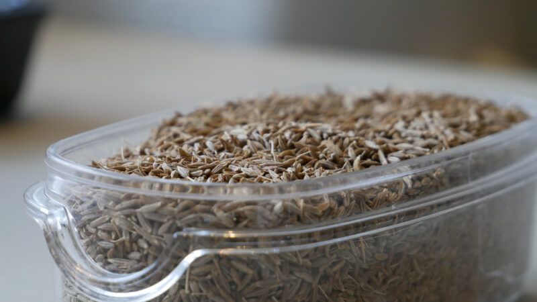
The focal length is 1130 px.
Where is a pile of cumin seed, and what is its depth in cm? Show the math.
Pixel: (307, 137)
Edge pixels: (92, 164), (521, 113)
Apparent size = √((521 − 92)² + (164 − 113)²) = 432 px
True size ≈ 10.5 cm
Distance from the camera = focal length × true size ÷ apparent size = 1130 × 10.5 ÷ 432 = 27.5 cm
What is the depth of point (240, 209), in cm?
22.7
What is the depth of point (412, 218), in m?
0.248
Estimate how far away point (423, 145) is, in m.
0.271
